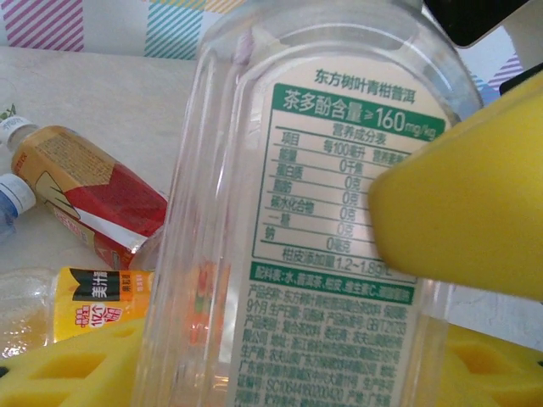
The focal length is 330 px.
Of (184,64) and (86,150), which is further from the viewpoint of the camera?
(184,64)

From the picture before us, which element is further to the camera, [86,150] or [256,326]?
[86,150]

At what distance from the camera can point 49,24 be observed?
43.3cm

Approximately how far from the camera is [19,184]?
260 millimetres

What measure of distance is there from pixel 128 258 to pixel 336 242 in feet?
0.738

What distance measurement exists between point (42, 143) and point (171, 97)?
23.8 centimetres

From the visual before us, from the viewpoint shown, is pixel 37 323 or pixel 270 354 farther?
pixel 37 323

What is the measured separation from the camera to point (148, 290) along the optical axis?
22.5 cm

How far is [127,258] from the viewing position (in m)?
0.245

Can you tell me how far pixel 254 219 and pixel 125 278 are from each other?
204mm

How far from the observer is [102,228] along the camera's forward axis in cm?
24.7

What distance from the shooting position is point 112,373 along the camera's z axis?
0.198 ft

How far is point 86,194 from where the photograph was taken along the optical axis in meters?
0.253

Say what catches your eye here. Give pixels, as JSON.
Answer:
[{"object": "clear green-label bottle", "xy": [322, 238]}]

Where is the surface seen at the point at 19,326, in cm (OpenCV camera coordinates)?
(-14.6, 7.2, 19.4)

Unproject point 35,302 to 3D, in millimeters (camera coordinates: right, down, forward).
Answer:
(-140, 59, 199)

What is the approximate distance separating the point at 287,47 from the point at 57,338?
0.216m

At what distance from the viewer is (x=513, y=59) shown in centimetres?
51.7
